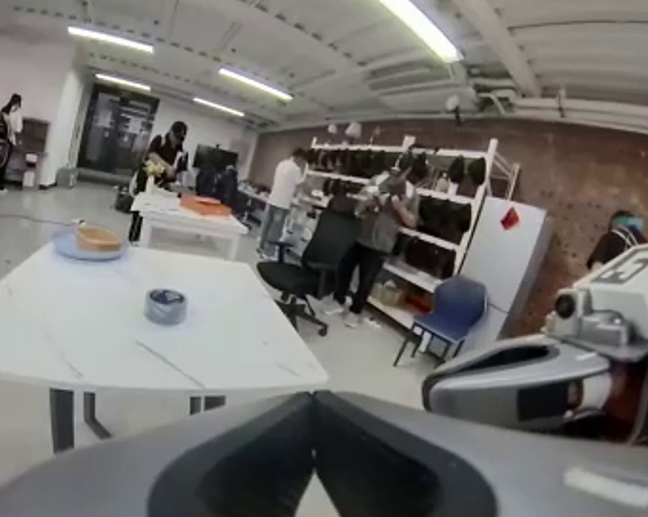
- Is the surface at x=221, y=373 more distant from the camera than 0.6 feet?
- yes
- Next, the distance between the surface at x=428, y=57 and the surface at x=460, y=322. Roughly is fine.
- 9 feet
- If you measured straight from the surface at x=198, y=92 to the surface at x=221, y=373 with a ruler, what would you get? Roughly is fine.
- 20 feet
- what depth is the surface at x=308, y=335 at
Roughly is fine.
- 7 feet
- In the actual world, the surface at x=508, y=168 is how far from the surface at x=308, y=335? Roughly is fine.
- 8 feet
- Less than 4 feet from the camera: is that where the surface at x=460, y=322 is?
- no
